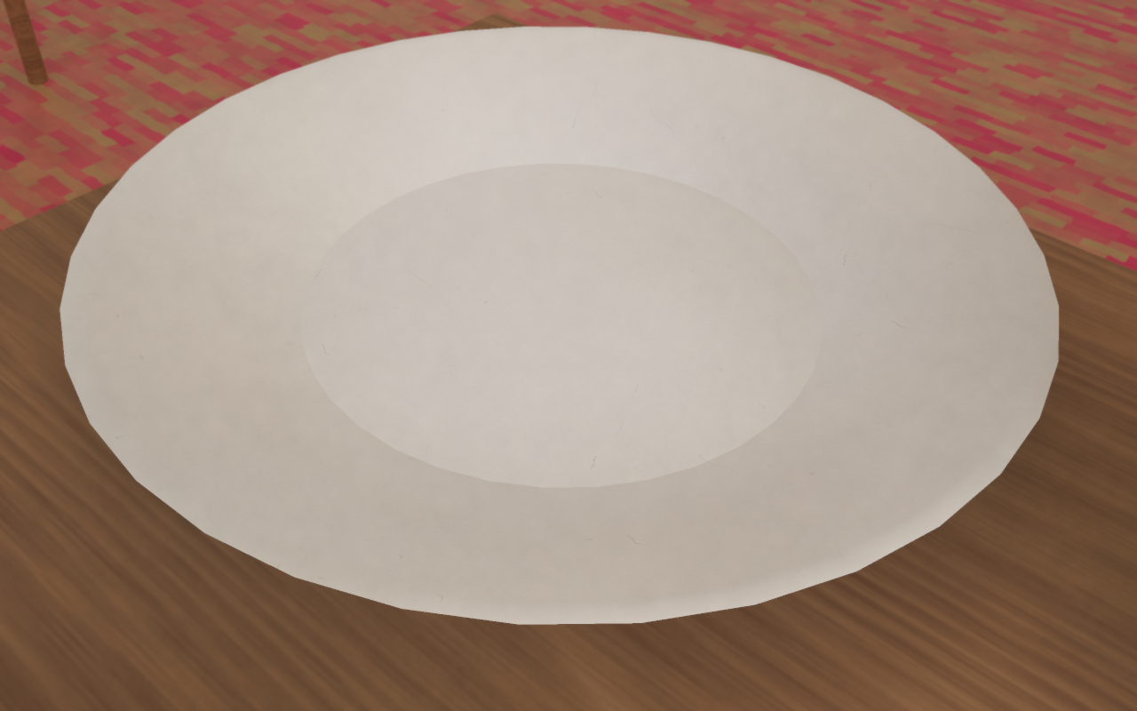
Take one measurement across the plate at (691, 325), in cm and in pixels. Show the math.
Physical size ~ 17.6 cm
Edges: (61, 325), (1058, 325)
Size in the image = 1058 - 61 = 997 px
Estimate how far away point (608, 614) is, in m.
0.15
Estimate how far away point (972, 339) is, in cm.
20.9
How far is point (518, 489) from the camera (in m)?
0.19
